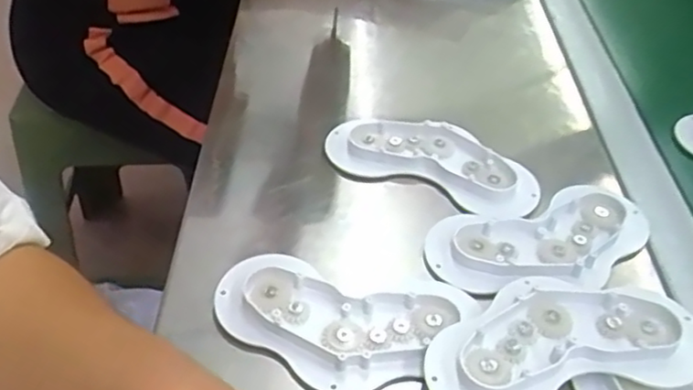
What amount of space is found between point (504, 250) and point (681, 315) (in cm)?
10.1

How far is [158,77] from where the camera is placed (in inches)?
31.08

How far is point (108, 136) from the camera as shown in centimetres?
86.1

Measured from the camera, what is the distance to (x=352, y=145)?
459mm

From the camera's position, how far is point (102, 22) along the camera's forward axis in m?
0.776

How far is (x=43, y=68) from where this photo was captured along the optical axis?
83.6 cm

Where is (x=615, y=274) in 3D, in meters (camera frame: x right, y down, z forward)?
(0.168, 0.049, 0.407)

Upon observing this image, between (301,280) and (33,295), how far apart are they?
149mm

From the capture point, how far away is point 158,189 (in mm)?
1355

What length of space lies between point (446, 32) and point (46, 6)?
1.568 ft

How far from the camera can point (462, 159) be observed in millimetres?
459

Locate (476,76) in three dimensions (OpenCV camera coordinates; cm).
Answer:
(15.2, -13.8, 76.4)

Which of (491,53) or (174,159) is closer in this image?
(491,53)

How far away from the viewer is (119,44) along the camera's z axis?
793 millimetres

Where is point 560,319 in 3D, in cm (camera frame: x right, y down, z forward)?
(11.4, 6.6, 34.8)

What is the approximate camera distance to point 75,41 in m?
0.798

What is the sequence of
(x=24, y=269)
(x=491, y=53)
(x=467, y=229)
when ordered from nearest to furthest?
(x=24, y=269) → (x=467, y=229) → (x=491, y=53)

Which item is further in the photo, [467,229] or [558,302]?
[467,229]

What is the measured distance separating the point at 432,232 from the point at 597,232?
0.106 m

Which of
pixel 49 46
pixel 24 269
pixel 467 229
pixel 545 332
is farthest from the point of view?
pixel 49 46

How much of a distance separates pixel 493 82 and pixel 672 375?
1.590 feet

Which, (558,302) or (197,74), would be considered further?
(197,74)
